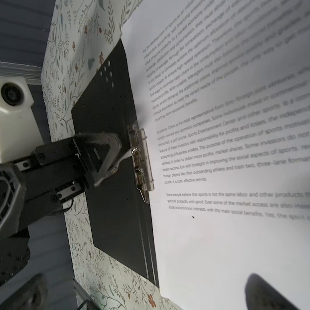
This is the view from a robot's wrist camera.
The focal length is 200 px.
Query: Moving forward 8 cm along where it's aimed, does the hand stay short of the metal clip located at (143, 165)? (yes/no)
Result: Yes
